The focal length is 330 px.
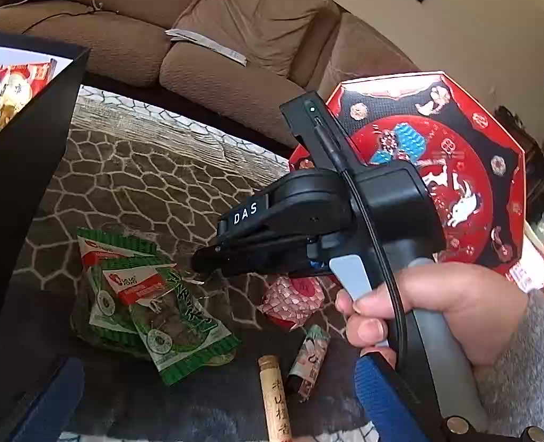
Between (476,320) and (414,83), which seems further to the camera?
(414,83)

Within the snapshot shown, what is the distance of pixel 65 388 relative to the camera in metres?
0.077

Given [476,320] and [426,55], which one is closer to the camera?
[476,320]

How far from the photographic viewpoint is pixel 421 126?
0.918 ft

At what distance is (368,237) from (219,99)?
2.834 ft

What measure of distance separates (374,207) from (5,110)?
0.836ft

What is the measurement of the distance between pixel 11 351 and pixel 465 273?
242mm

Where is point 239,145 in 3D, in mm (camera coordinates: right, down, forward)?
(-48, -120, 512)

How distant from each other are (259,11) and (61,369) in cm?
143.8

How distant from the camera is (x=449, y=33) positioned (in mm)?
1635

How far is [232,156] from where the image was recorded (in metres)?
0.471

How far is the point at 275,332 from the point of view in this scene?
0.264 m

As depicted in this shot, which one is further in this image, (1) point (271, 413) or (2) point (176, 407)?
(1) point (271, 413)

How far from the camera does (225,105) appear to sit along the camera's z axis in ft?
3.057

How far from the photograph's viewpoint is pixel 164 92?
2.867 ft

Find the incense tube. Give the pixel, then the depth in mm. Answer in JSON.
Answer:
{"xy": [277, 411], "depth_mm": 192}

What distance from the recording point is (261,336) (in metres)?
0.251

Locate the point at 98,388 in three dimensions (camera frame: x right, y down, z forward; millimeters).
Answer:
(-97, 95, 150)
